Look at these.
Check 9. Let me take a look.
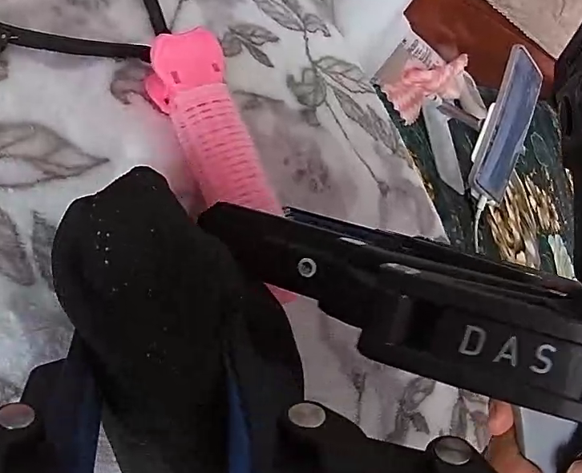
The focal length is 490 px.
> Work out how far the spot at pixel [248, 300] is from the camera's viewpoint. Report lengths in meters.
0.113 meters.
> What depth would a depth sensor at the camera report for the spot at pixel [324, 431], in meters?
I'd say 0.080 meters.
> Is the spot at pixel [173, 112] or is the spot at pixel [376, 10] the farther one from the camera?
That would be the spot at pixel [376, 10].
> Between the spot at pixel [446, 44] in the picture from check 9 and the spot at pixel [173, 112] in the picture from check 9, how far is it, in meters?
~0.480 meters
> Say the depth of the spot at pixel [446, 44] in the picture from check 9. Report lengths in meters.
The camera is 0.544 meters from the spot at pixel [446, 44] in the picture from check 9.
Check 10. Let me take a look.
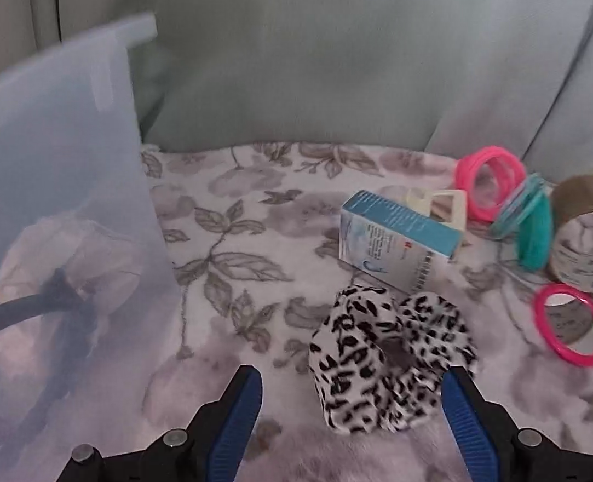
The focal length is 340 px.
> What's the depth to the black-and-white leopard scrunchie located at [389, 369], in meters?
It's roughly 0.134 meters from the lens.
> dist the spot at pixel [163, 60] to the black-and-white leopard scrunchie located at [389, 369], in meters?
Around 0.356 meters.
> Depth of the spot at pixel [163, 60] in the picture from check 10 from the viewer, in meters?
It's about 0.304 meters away.
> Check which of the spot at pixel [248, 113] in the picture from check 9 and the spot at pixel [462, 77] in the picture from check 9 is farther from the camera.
That's the spot at pixel [462, 77] in the picture from check 9.
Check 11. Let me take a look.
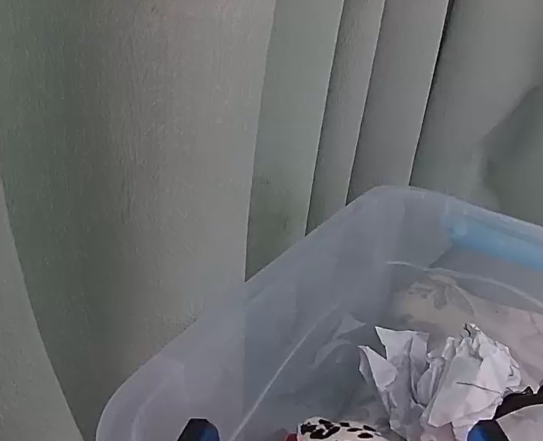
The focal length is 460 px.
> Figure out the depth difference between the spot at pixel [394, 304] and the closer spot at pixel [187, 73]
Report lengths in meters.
I'd say 0.200 meters.
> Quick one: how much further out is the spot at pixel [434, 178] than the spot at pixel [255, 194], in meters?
Something like 0.178 meters.
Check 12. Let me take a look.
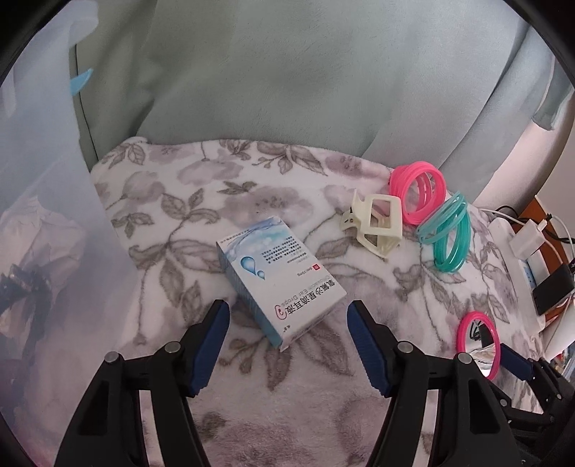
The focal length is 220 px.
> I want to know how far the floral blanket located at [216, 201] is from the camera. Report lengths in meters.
About 0.183 meters.
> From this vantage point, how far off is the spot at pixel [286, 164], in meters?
The depth is 0.231 meters.
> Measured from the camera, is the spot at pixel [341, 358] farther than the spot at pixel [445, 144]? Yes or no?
No.
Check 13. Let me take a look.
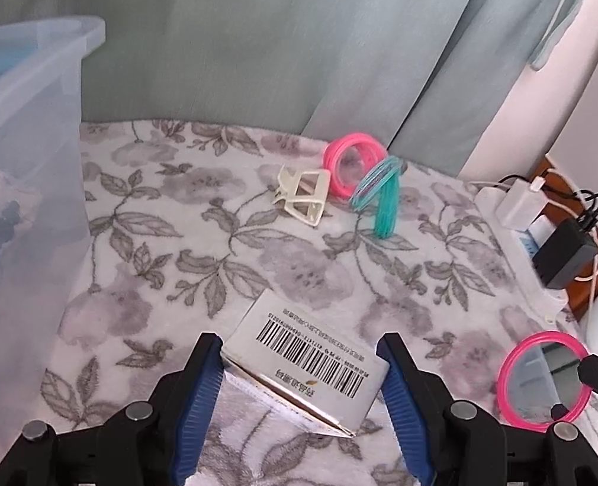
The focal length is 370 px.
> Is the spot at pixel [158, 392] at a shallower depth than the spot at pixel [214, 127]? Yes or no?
Yes.
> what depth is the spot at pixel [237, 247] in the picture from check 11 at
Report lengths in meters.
Maybe 0.191 meters.
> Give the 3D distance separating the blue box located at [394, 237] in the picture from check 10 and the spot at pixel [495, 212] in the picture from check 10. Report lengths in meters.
It's about 0.134 meters.
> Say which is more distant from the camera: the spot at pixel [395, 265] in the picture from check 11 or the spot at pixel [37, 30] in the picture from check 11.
The spot at pixel [395, 265] in the picture from check 11, it's more distant.
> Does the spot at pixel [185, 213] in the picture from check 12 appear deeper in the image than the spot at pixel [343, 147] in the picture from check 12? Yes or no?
No.
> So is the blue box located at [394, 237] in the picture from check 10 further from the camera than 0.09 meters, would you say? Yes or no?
Yes.
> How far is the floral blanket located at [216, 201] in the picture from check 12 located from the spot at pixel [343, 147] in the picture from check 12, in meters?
approx 0.156 meters
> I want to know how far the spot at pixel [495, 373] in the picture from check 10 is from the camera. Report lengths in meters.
Maybe 0.154 meters.
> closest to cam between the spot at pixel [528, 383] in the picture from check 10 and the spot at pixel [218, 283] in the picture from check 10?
The spot at pixel [528, 383] in the picture from check 10, by the look of it.
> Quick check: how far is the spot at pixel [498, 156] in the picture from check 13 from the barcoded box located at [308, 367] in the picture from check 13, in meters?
~0.486 meters
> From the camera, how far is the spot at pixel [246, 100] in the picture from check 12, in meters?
The spot at pixel [246, 100] in the picture from check 12 sits about 0.197 meters away.
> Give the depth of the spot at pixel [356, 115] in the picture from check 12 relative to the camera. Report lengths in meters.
It's 0.199 meters away.
